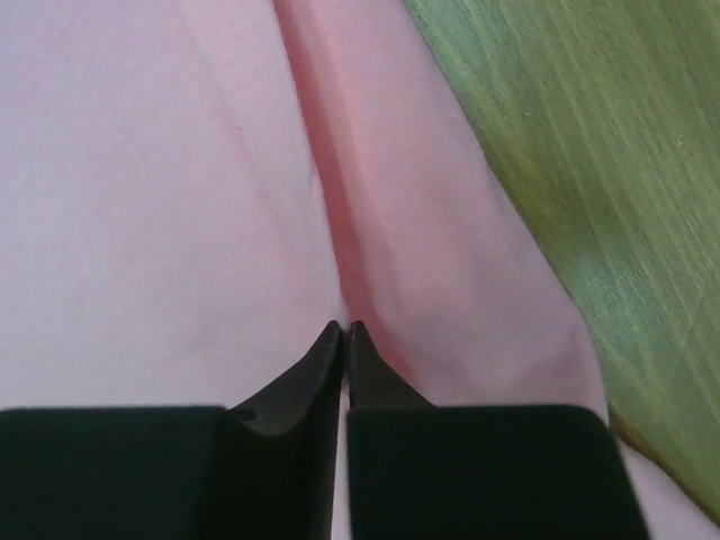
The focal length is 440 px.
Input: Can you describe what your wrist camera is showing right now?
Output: My dark gripper fingers are at the bottom of the view, with their tips close together over a pink piece of fabric. The fabric has a long fold running through it and covers most of the view. It lies on a greenish-brown surface with a wood-like grain, which shows on the right.
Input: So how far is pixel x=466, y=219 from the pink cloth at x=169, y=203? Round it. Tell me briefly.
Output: Best guess: 5 inches.
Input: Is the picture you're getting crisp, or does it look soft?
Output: It looks somewhat soft, with fine detail a little blurred.
